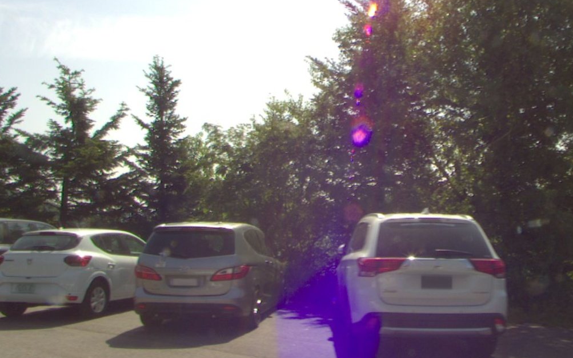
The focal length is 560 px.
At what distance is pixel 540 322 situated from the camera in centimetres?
940

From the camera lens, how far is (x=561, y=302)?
10135mm

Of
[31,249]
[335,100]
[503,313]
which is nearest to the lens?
[503,313]

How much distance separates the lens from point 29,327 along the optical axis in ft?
28.4

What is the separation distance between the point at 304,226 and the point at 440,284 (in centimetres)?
859

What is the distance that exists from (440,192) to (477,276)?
343 inches

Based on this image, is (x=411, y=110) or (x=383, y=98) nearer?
(x=383, y=98)

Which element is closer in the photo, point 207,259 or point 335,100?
point 207,259

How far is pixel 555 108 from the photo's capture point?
12827 mm

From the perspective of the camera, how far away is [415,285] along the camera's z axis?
574 centimetres

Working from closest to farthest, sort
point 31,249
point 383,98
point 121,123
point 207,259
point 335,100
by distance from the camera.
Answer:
point 207,259 < point 31,249 < point 383,98 < point 335,100 < point 121,123

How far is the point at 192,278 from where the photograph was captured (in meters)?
8.02

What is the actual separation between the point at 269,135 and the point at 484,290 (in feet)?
32.5

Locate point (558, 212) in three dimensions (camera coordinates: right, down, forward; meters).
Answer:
(5.50, 0.63, 10.87)

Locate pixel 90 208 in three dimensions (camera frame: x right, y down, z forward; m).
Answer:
(-7.86, 1.18, 23.50)

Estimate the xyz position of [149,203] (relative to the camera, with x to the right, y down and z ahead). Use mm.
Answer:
(-6066, 1087, 25898)

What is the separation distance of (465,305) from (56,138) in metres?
21.7

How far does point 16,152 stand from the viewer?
22872 mm

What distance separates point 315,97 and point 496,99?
22.1 feet

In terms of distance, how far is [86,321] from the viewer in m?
9.20

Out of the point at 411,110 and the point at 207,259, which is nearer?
the point at 207,259

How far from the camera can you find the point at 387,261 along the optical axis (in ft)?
19.0

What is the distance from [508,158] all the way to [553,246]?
2286 mm
